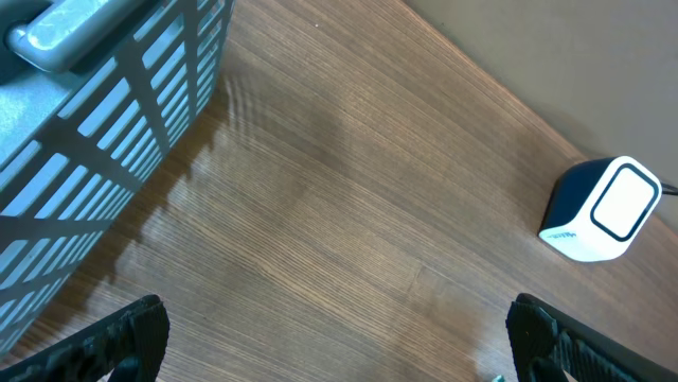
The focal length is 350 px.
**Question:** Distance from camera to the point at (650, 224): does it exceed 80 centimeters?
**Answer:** nope

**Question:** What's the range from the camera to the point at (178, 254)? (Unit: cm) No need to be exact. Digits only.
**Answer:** 32

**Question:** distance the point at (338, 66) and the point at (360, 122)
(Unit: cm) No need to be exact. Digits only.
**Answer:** 7

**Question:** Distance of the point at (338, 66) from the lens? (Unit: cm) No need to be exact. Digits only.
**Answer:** 41

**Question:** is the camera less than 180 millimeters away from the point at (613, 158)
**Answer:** nope

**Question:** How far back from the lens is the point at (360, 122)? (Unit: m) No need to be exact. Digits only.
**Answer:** 0.41

